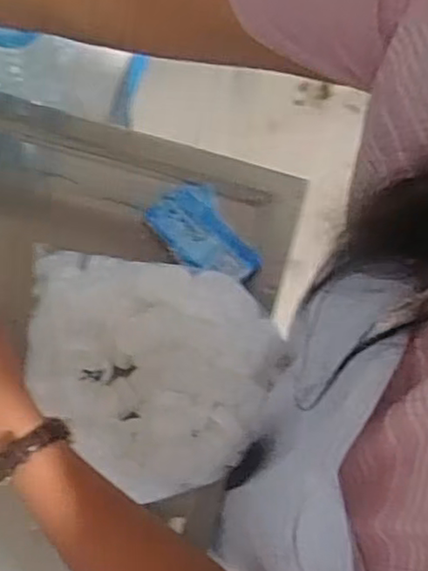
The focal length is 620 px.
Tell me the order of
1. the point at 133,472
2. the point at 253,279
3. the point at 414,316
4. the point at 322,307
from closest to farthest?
the point at 414,316, the point at 322,307, the point at 133,472, the point at 253,279

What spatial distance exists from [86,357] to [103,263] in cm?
8.6

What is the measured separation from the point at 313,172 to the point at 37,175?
256 millimetres

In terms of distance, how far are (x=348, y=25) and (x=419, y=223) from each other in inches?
3.65

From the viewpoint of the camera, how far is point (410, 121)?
0.274 metres

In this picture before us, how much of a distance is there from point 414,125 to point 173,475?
31.5 cm

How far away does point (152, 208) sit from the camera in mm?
586

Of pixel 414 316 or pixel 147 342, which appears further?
pixel 147 342

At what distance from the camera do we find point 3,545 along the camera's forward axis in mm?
489

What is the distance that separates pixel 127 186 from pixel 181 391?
0.205 m

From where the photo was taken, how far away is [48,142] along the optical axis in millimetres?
595

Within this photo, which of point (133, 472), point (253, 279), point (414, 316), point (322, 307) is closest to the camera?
point (414, 316)

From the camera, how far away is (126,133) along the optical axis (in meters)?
0.601

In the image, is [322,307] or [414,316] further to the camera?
[322,307]

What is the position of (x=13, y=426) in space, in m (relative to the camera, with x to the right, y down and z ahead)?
(-0.129, 0.090, 0.380)

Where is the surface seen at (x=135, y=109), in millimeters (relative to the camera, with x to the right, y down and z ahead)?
(-75, -160, 601)

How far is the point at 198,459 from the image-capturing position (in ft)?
1.568

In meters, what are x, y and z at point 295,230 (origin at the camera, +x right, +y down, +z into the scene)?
(0.072, -0.047, 0.590)

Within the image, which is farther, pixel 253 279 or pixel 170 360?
pixel 253 279

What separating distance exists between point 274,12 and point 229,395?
27.3cm

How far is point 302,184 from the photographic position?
23.88 inches

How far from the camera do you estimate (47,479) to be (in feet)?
1.223

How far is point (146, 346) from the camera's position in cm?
50.2
